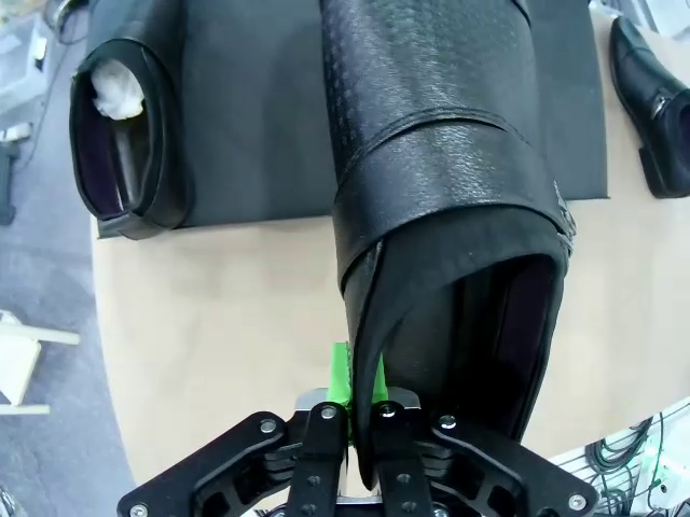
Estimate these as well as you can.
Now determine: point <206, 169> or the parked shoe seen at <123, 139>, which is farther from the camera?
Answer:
point <206, 169>
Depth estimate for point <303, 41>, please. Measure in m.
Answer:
approximately 0.275 m
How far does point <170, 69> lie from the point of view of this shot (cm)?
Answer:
approximately 22.1 cm
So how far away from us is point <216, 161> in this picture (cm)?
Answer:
approximately 29.3 cm
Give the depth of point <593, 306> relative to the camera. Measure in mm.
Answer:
approximately 396 mm
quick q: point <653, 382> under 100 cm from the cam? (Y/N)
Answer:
Y
